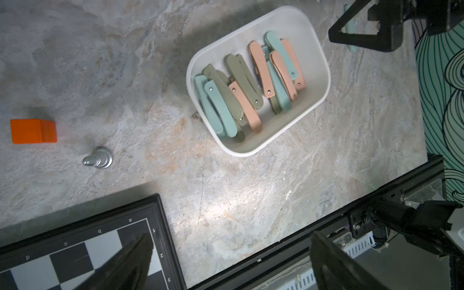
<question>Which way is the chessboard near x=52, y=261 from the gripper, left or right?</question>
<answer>The chessboard near x=52, y=261? left.</answer>
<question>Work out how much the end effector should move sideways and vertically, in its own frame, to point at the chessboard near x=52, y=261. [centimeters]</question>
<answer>Move the gripper 22.7 centimeters left and 12.7 centimeters down.</answer>
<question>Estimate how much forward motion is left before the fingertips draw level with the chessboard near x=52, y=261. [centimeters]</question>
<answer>Estimated 6.2 centimeters.</answer>
